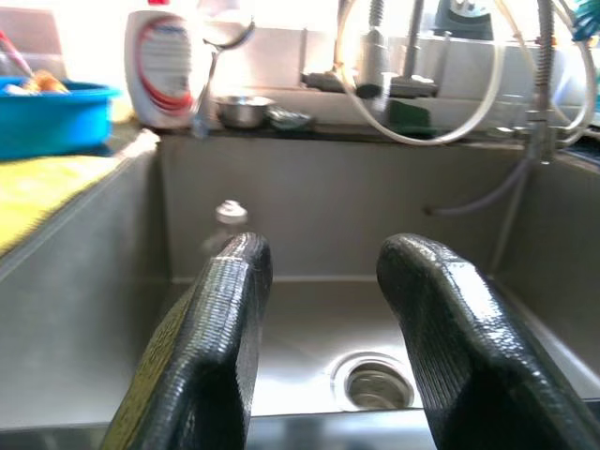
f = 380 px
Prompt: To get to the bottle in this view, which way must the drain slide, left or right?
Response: Left.

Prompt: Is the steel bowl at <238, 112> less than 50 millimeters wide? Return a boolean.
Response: False

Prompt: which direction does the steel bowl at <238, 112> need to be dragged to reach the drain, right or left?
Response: Right.

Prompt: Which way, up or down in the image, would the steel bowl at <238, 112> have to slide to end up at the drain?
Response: Down.

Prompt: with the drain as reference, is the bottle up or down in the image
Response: Up.

